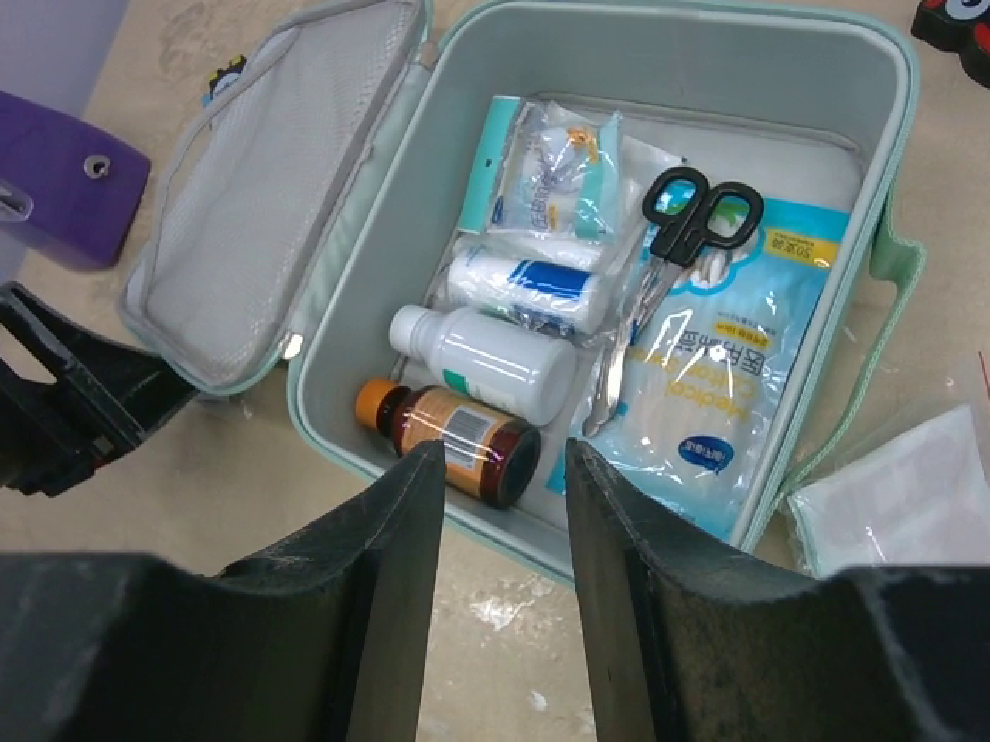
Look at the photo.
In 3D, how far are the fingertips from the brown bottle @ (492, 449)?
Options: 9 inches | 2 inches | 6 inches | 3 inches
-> 6 inches
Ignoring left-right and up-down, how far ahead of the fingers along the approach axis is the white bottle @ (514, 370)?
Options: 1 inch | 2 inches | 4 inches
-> 4 inches
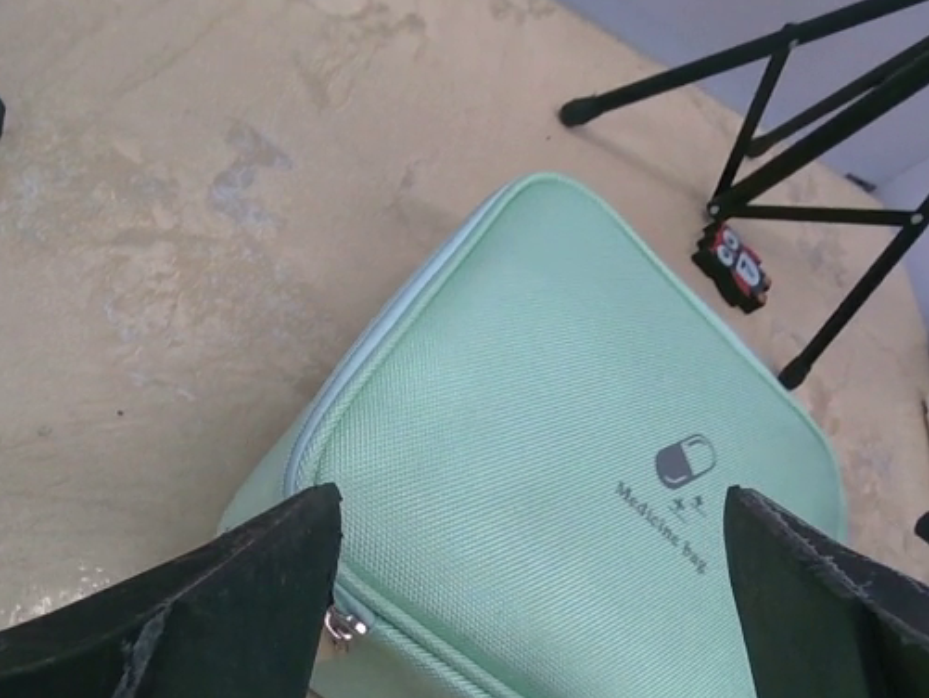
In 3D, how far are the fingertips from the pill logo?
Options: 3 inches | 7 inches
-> 7 inches
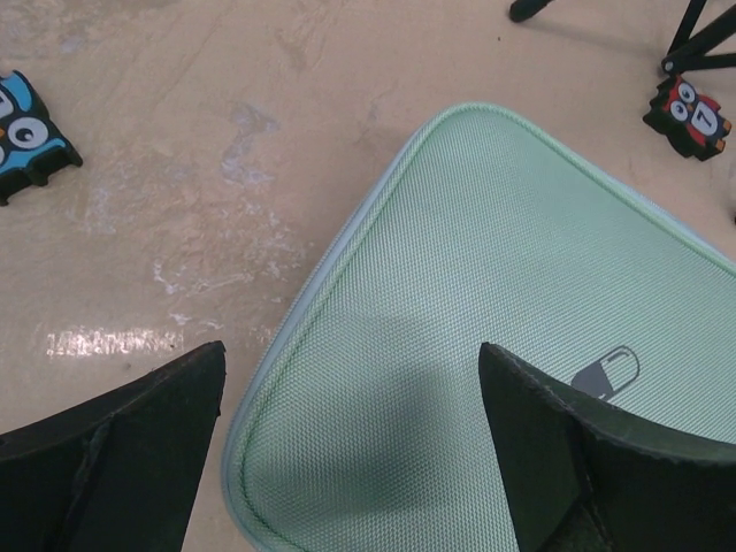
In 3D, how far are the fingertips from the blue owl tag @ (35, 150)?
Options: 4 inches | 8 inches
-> 8 inches
